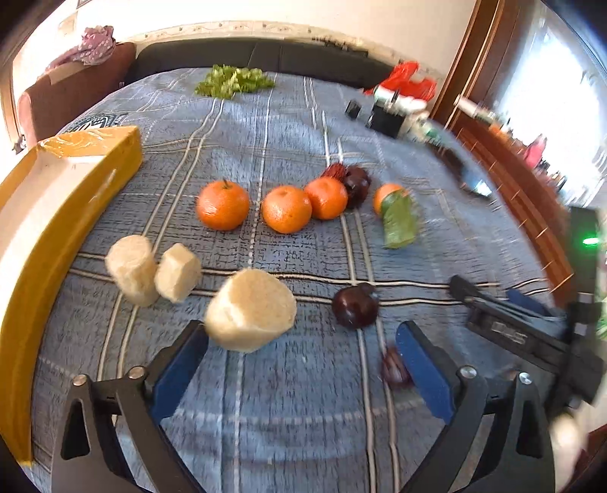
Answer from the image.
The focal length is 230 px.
Operator: What is the distance between the camera and the spot at [460, 352]?
A: 0.063m
B: 0.029m
C: 0.137m
Robot: C: 0.137m
Operator: Measured from the camera, is the spot at [241, 358] farther than the spot at [463, 111]?
A: No
B: Yes
Robot: A: No
Operator: Estimate how far from the lens the spot at [109, 259] is.
A: 0.096m
B: 0.051m
Robot: A: 0.096m
Operator: From the camera's point of view, is the spot at [445, 209] or the spot at [178, 86] farther away?
A: the spot at [445, 209]
B: the spot at [178, 86]
Robot: B: the spot at [178, 86]
Operator: Not the pixel distance, the real one: how far is the spot at [463, 111] from the spot at [241, 358]?
A: 2.809m
B: 1.513m
Robot: B: 1.513m
Operator: Does the spot at [167, 353] fall at a range of less than 0.2m from the camera?
A: Yes
B: No
Robot: A: Yes
